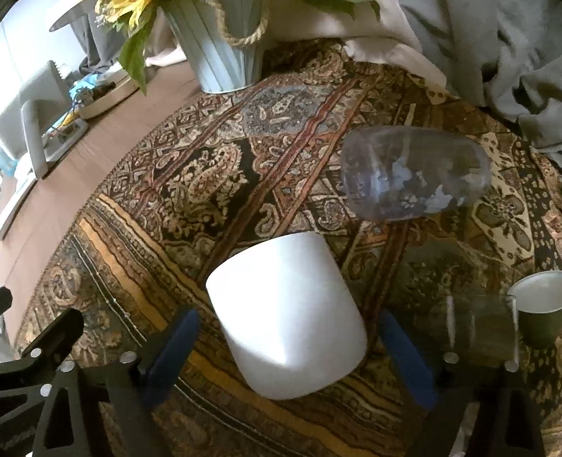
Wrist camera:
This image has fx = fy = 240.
nearer the camera? the spot at pixel [113, 301] or the white cup at [286, 316]
The white cup at [286, 316]
Guess how far the spot at pixel [398, 224] is from the lens. Give it in cm.
17.6 centimeters
How far into the scene is the spot at pixel [203, 299], counting from the camera (cm)?
15.5 centimeters
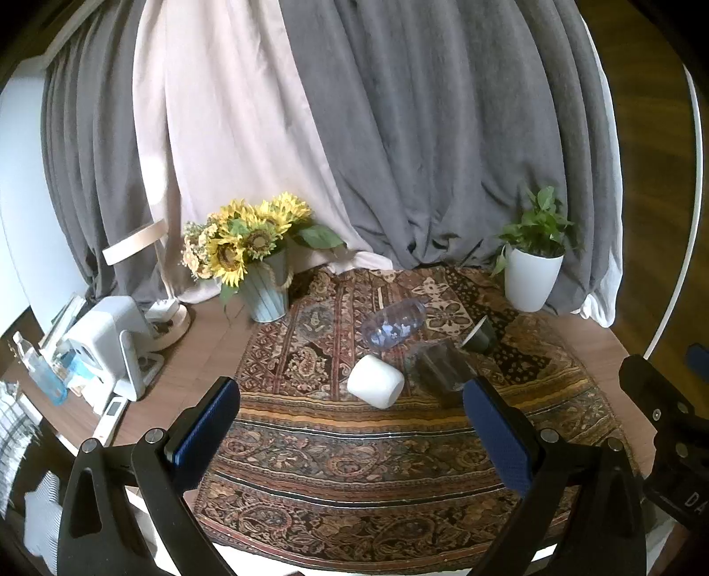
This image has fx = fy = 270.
nearer the camera? the spot at pixel [226, 229] or the sunflower bucket at [266, 293]
The spot at pixel [226, 229]
Guess how far the small dark green cup at [481, 336] is from the lens. Give it in cm.
43.0 centimeters
How far into the scene is the spot at pixel [250, 381], counting from the camera (cm)?
45.9 centimeters
